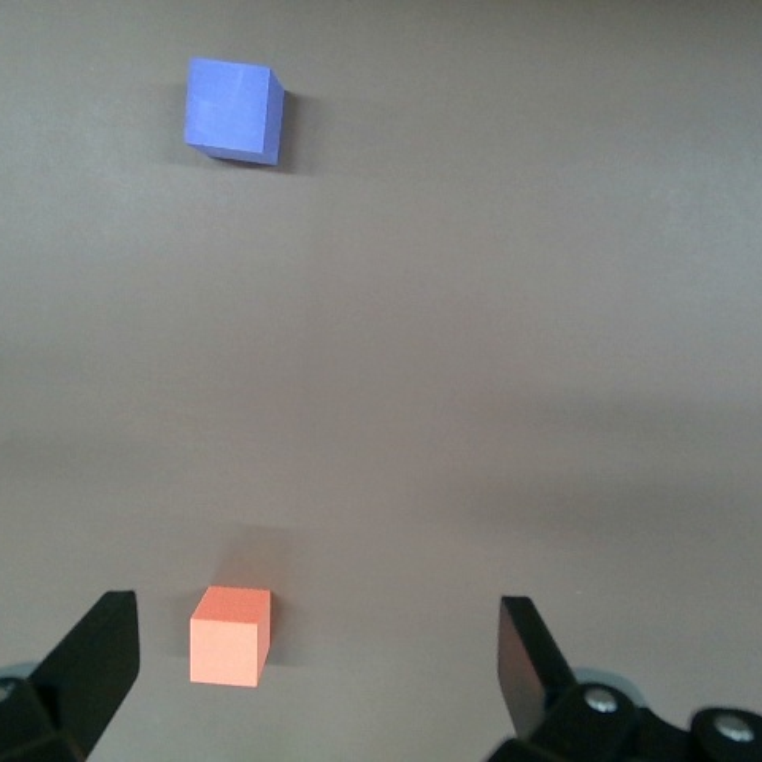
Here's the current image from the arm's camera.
How far apart are the jaw tips and the orange block at <230, 619>? [centimeters] No need to be exact. Don't use digits.
forty-two centimetres

Estimate how far the blue block at <235, 99> sits to the left or right of the gripper tips. [centimeters] No need to be exact. Don't use digits.
eight centimetres to the left

How far is it, along the gripper's heading, from the fingertips to the blue block at <235, 99>? [centimeters] No need to be exact. Don't use digits.
thirty centimetres

What's the gripper-frame vertical offset between the gripper's line and the blue block at <235, 99>? [centimeters] No need to be exact. Don't use digits.
twenty-three centimetres up

